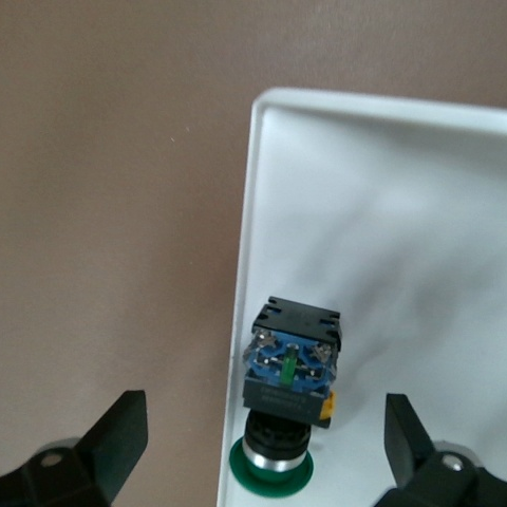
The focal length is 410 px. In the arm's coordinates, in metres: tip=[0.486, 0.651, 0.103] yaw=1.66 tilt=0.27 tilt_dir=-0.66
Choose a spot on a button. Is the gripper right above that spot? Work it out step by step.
Button: pixel (292, 386)
Where the gripper would land: (279, 377)
Gap right in the picture ≈ 0.006 m
Gap up in the picture ≈ -0.004 m
Picture right, in the arm's axes = (cos(yaw), sin(yaw)) = (cos(1.66), sin(1.66)) = (-0.089, 0.996)
Picture up, in the arm's axes = (-sin(yaw), cos(yaw)) = (-0.996, -0.089)
Move = gap right × picture right + gap up × picture up = 0.006 × (-0.089, 0.996) + (-0.004) × (-0.996, -0.089) = (0.003, 0.006) m
Goal = tip + move = (0.486, 0.651) + (0.003, 0.006) = (0.489, 0.657) m
Distance to move = √(0.003² + 0.006²) = 0.007 m
Lined up (within 0.02 m)? 0.007 < 0.02, so yes
